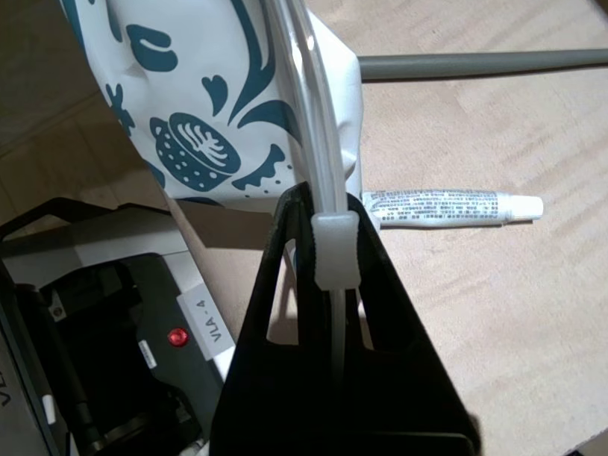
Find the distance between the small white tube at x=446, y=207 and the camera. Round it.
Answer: 19 centimeters
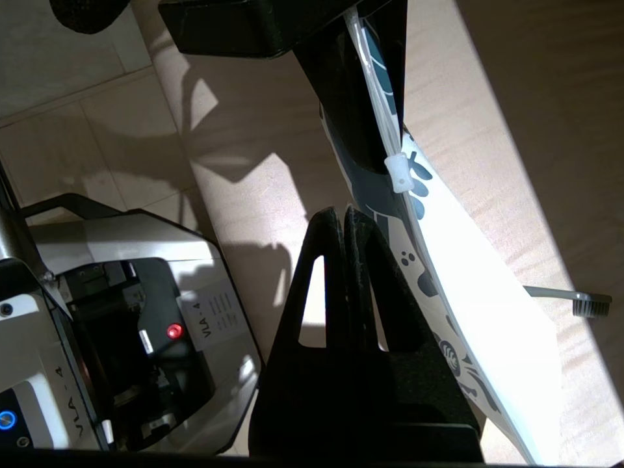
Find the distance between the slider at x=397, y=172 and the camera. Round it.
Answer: 14 centimeters
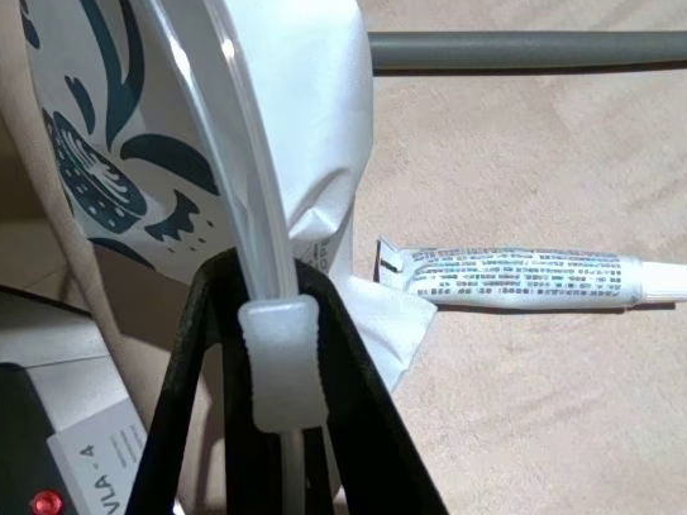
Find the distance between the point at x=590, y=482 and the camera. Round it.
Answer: 20 centimeters
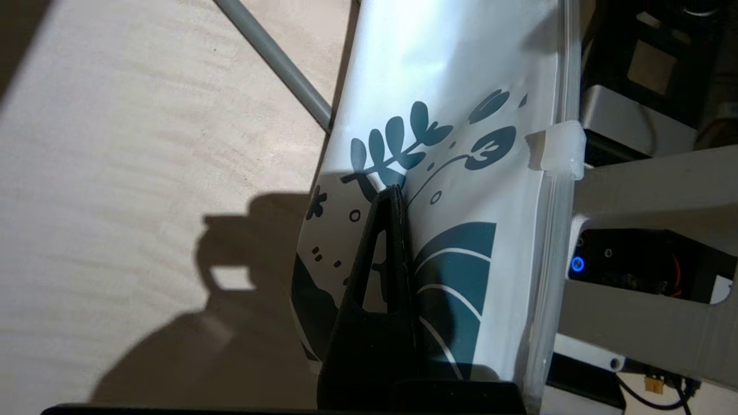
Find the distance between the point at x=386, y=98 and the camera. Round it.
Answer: 16 centimeters
